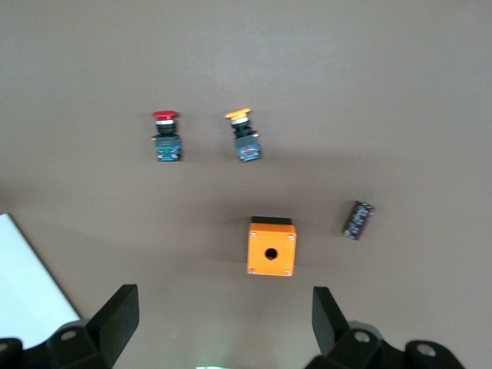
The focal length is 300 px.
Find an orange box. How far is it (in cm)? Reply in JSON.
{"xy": [272, 234], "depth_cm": 47.0}
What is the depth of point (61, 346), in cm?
10.0
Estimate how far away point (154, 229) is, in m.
0.54
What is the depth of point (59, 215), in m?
0.55
